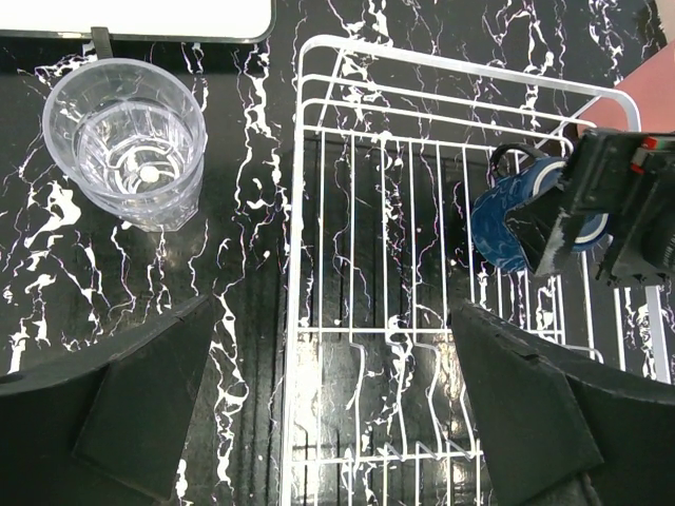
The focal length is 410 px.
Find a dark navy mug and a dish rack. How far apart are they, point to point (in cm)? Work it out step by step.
Dark navy mug: at (498, 245), depth ≈ 37.7 cm
Dish rack: at (392, 152), depth ≈ 42.6 cm
Gap in the image plane ≈ 13.3 cm
Depth gap = 42.6 - 37.7 = 4.9 cm
Straight-line distance = √(gap in the image plane² + depth gap²) = √(13.3² + 4.9²) = 14.2 cm
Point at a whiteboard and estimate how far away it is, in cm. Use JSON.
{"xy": [207, 20], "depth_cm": 36.3}
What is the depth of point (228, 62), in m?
0.398
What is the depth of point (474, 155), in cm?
45.0
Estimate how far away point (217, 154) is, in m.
0.381
